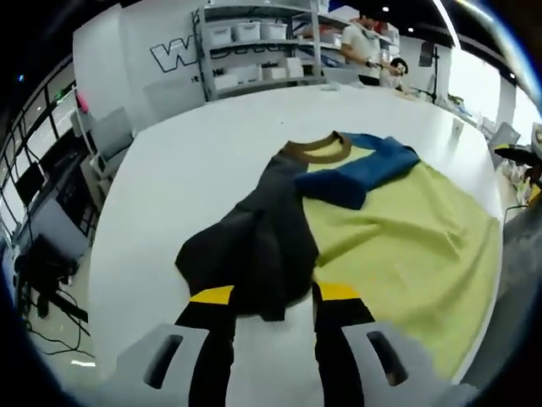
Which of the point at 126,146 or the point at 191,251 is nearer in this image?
the point at 191,251

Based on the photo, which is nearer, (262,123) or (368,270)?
(368,270)

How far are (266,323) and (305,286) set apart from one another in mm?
47

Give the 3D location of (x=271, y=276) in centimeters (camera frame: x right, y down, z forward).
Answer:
(-0.2, 5.5, 12.6)

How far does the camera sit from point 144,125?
155.9 centimetres

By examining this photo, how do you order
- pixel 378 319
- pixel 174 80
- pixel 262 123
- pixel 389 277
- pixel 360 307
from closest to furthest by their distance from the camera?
pixel 360 307 < pixel 378 319 < pixel 389 277 < pixel 262 123 < pixel 174 80

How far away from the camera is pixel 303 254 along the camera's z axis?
146 mm

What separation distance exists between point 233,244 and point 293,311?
7.6cm

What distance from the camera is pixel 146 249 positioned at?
0.185 meters

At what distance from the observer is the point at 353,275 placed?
14.5 centimetres

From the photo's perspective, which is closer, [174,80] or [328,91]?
[328,91]

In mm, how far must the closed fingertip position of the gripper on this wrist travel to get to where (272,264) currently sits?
9

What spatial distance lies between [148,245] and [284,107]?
57.9cm

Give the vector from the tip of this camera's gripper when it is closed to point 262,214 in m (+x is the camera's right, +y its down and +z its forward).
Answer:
(-0.008, -0.041, 0.036)

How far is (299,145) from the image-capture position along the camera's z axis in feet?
0.976

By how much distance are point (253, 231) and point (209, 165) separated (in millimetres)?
211

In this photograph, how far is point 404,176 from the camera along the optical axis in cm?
24.0

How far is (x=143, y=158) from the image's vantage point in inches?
15.63

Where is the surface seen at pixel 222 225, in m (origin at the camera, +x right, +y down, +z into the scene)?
(-0.048, 0.020, 0.160)

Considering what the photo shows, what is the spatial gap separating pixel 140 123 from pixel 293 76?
2029mm

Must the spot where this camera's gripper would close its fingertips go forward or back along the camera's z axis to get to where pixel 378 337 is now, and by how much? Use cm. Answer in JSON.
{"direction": "back", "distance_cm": 8.0}

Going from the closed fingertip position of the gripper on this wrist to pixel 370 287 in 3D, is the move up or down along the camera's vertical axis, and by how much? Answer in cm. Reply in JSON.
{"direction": "down", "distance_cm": 2.5}

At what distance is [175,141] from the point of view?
446 millimetres

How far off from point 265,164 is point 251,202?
0.096 metres

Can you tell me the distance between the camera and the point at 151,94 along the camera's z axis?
0.860 metres

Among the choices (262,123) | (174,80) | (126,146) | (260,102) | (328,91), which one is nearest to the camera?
(262,123)

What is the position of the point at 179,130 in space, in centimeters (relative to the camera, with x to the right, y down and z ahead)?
(-33.0, -25.3, 52.6)
